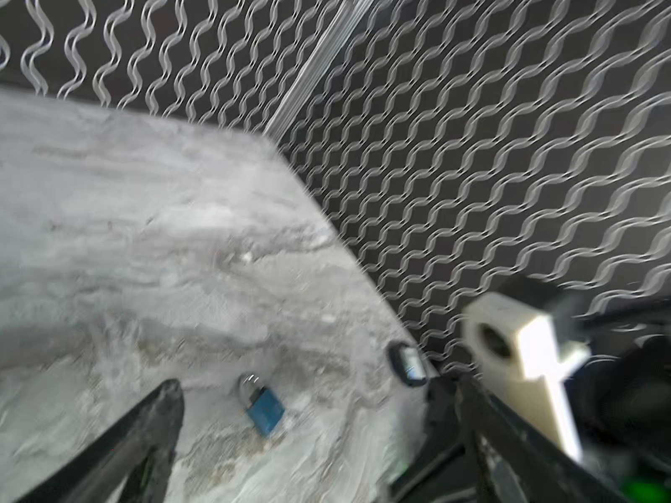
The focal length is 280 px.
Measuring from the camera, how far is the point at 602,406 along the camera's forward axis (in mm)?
193

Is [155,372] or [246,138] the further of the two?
[246,138]

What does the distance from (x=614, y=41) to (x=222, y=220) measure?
679 millimetres

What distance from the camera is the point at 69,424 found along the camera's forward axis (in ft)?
0.753

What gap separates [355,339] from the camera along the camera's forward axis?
0.540 metres

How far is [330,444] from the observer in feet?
1.264

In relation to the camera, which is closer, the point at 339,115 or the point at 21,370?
the point at 21,370

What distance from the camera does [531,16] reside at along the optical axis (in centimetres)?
48.5

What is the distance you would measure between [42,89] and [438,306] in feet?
2.637

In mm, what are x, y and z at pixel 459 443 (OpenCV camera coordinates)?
(66, 96, 161)

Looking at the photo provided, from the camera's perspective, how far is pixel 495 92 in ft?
1.746

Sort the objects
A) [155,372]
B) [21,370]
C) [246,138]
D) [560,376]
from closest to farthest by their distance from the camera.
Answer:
[560,376], [21,370], [155,372], [246,138]

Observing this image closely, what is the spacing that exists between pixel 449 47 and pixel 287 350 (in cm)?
61.4

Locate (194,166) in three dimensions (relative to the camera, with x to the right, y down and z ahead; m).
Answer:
(-0.260, -0.146, 0.497)

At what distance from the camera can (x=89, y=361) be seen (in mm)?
258

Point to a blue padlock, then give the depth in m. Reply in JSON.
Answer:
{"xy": [265, 407], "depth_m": 0.337}

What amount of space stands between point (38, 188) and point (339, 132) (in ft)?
1.913

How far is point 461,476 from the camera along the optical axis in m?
0.151
